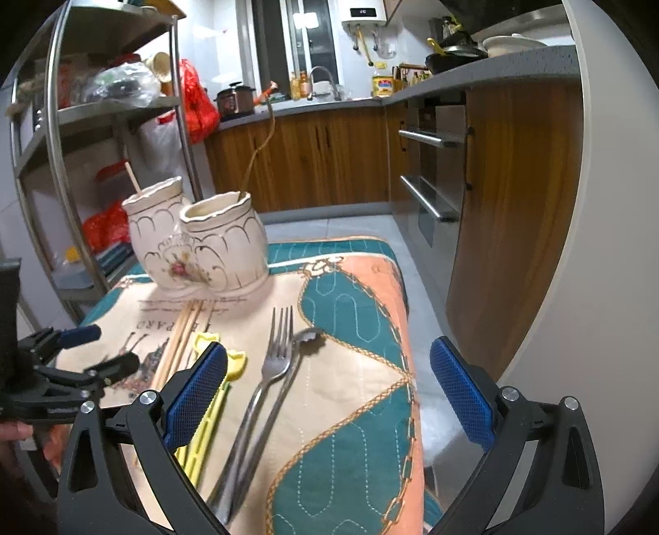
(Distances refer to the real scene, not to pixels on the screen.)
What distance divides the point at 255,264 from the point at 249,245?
23mm

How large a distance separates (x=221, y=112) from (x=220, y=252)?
169.0 centimetres

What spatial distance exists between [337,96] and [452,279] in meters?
1.655

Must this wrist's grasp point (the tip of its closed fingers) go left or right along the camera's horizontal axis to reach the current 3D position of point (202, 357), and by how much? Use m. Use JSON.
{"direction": "left", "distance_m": 0.053}

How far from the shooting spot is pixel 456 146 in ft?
1.692

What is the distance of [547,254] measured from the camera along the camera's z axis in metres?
0.263

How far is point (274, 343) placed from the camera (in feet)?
0.670

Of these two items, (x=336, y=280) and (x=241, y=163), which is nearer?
(x=336, y=280)

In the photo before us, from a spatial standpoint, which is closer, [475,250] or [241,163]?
[475,250]

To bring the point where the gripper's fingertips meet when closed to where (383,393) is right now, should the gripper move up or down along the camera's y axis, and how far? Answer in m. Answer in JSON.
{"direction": "down", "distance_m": 0.045}

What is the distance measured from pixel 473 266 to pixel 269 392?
0.537m

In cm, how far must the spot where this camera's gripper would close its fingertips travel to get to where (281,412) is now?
7.0

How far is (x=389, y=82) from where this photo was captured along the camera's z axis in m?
1.389

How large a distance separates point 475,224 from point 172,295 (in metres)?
0.583

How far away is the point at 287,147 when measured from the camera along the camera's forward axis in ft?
4.724

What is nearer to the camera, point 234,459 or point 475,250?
point 234,459

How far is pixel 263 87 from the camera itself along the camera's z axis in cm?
173.2

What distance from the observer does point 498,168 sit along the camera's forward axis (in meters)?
0.362

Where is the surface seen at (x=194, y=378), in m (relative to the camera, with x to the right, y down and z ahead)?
(-0.050, 0.039, 0.078)

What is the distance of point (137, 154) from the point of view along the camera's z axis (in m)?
0.800

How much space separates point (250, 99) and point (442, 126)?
1.446 metres

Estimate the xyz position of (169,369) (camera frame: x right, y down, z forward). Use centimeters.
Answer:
(-14.4, 8.8, 18.2)

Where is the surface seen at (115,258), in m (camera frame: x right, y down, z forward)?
(-0.546, -0.034, 0.475)

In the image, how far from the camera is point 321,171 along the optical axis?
1.531 metres

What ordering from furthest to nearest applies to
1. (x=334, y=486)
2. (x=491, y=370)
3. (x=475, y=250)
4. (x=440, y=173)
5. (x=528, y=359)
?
1. (x=440, y=173)
2. (x=475, y=250)
3. (x=491, y=370)
4. (x=528, y=359)
5. (x=334, y=486)

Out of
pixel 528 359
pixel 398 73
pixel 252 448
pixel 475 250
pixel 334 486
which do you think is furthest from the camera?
pixel 398 73

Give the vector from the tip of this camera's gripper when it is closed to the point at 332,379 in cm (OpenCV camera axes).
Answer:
(0.0, 4.0, 4.0)
